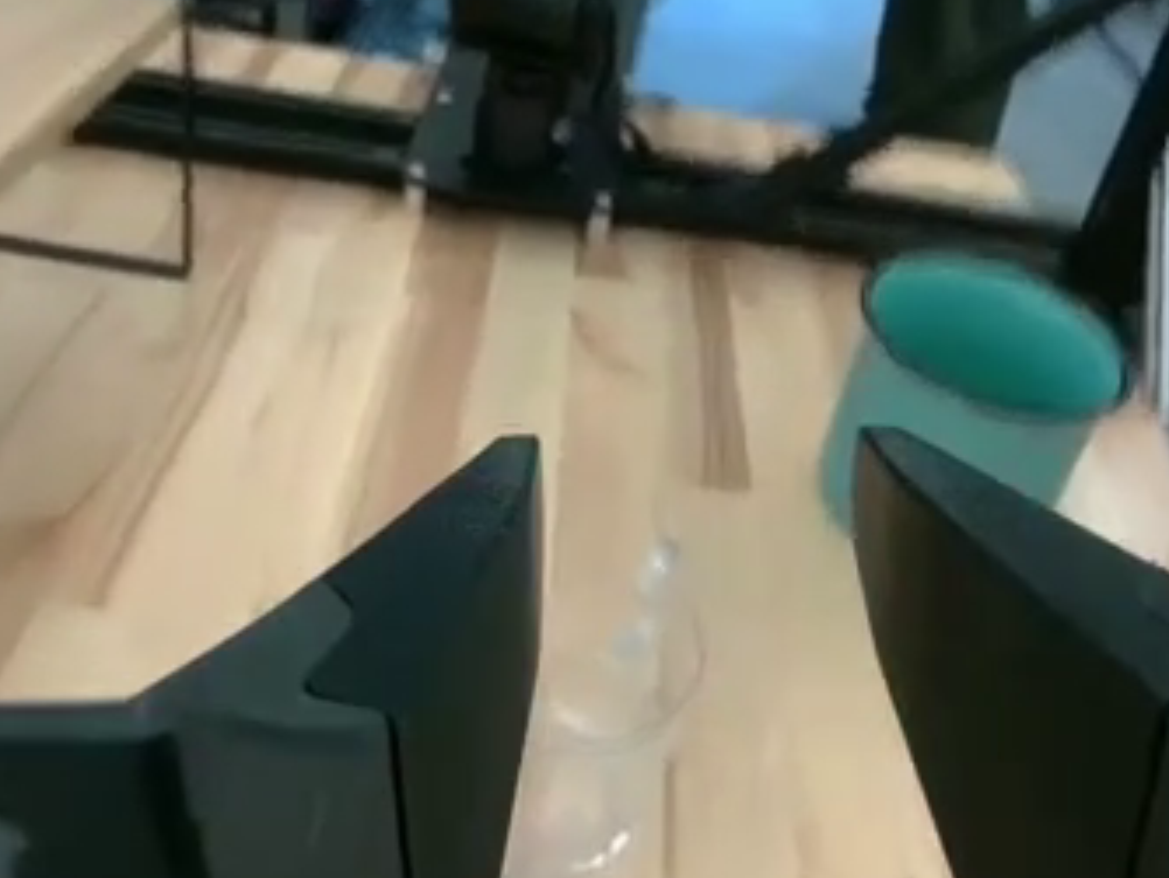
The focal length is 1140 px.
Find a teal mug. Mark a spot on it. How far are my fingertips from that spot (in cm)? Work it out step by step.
Where the fingertips would meet: at (694, 483), depth ≈ 11.0 cm
Teal mug: at (946, 383), depth ≈ 42.9 cm
Ahead = object depth - fingertip depth = 42.9 - 11.0 = 31.9 cm
Right of the fingertips ≈ 12.5 cm
Down from the fingertips ≈ 1.8 cm
Straight-line distance = sqrt(ahead^2 + right^2 + down^2) = sqrt(31.9^2 + 12.5^2 + 1.8^2) = 34.3 cm
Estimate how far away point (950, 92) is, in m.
0.627
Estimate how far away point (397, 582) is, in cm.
7.3
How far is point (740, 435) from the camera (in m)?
0.535
